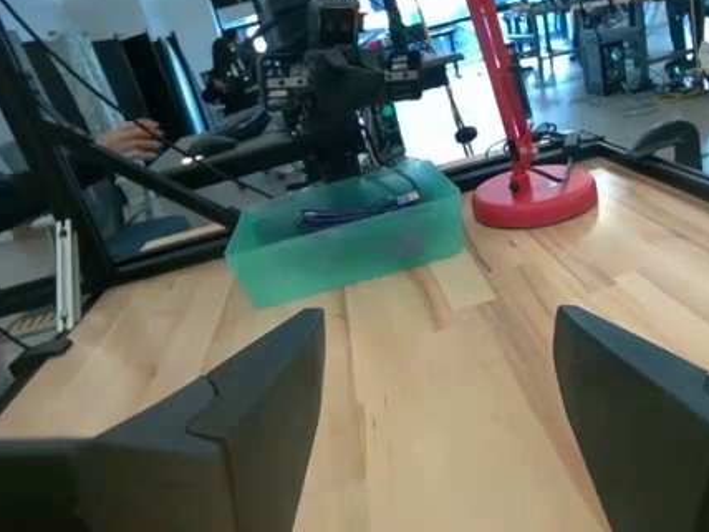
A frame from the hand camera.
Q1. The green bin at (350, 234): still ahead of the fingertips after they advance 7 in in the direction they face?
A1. Yes.

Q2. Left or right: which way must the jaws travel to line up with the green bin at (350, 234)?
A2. left

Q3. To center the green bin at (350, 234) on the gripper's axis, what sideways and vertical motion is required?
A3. 2.2 in left, 5.3 in down.

